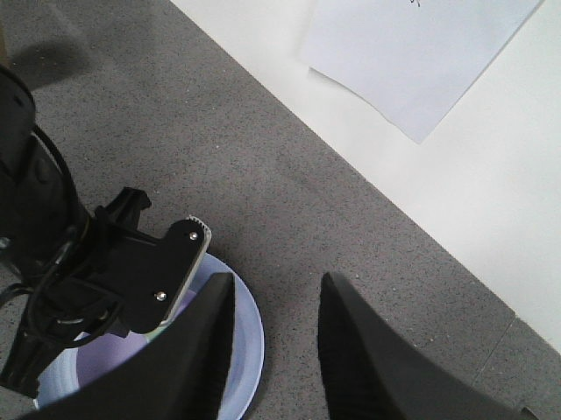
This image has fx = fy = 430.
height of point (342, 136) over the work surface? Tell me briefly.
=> It's 34 mm up.
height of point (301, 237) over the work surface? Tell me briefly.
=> Its height is 0 mm.
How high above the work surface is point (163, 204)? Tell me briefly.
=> Its height is 0 mm.
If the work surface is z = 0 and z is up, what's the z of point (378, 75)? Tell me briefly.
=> It's 162 mm up.
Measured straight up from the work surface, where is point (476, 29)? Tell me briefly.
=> It's 275 mm up.
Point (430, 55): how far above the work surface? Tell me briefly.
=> It's 224 mm up.
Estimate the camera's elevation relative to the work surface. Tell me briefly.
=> It's 489 mm up.
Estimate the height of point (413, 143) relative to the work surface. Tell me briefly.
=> It's 109 mm up.
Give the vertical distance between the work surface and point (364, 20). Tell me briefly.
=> It's 214 mm up.
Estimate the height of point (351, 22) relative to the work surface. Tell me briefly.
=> It's 203 mm up.
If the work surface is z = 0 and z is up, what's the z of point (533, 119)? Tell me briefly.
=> Its height is 232 mm.
